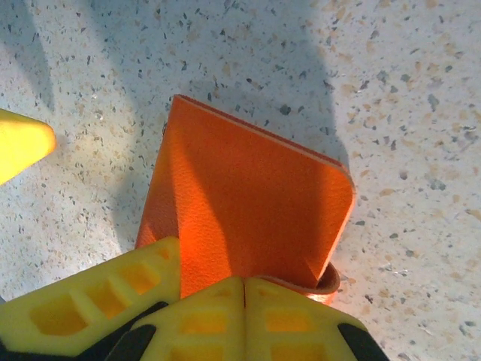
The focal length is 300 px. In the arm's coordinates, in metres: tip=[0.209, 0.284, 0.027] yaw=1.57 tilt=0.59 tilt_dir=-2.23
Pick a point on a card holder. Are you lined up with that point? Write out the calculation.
Card holder: pixel (240, 204)
Going straight down, the gripper lands at: (269, 271)
Error right in the image ≈ -0.004 m
Error up in the image ≈ 0.028 m
Image right, in the arm's axes = (cos(yaw), sin(yaw)) = (cos(1.57), sin(1.57)) = (0.001, 1.000)
Image up, in the arm's axes = (-sin(yaw), cos(yaw)) = (-1.000, 0.001)
Move = error right × image right + error up × image up = -0.004 × (0.001, 1.000) + 0.028 × (-1.000, 0.001) = (-0.028, -0.004) m
Goal = tip + move = (0.209, 0.284) + (-0.028, -0.004) = (0.181, 0.280) m
Distance to move = √((-0.028)² + (-0.004)²) = 0.028 m
Lined up (within 0.02 m)? 0.028 ≥ 0.02, so no
